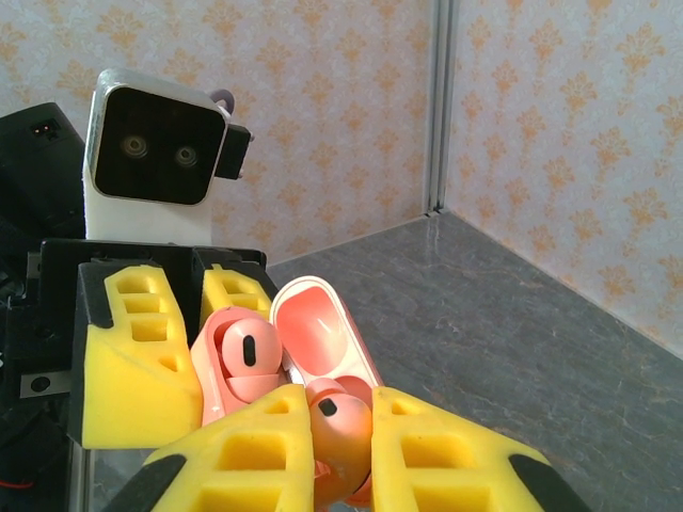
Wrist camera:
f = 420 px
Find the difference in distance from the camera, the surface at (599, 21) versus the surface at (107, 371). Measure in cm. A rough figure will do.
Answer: 44 centimeters
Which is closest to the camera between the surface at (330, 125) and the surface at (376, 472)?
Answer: the surface at (376, 472)
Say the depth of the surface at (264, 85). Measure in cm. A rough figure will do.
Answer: 70 centimeters
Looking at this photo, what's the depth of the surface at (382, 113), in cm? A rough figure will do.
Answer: 83 centimeters
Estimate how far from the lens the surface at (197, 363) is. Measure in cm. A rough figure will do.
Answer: 11 centimeters
